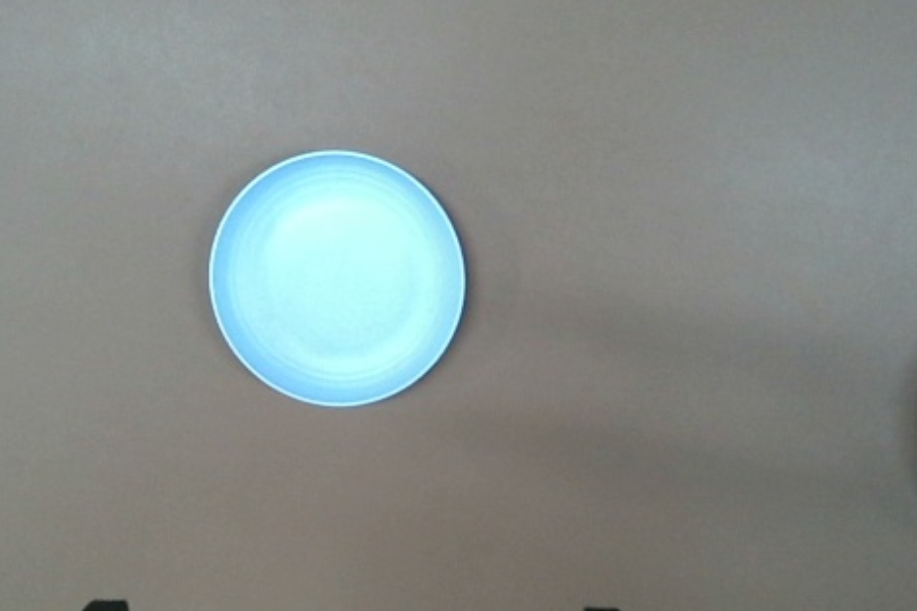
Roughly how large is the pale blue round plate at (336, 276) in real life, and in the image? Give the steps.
Actual size ≈ 20.0 cm
Opposite edges: (338, 150), (338, 407)
Size in pixels = 407 - 150 = 257 px
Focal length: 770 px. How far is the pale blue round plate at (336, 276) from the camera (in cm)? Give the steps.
Depth = focal length · actual size / size in pixels = 770 · 20.0 / 257 = 59.9 cm
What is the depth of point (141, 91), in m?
0.59
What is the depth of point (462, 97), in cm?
58.3
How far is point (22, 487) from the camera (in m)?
0.67
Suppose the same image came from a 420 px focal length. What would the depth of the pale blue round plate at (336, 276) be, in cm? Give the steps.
Depth = focal length · actual size / size in pixels = 420 · 20.0 / 257 = 32.7 cm
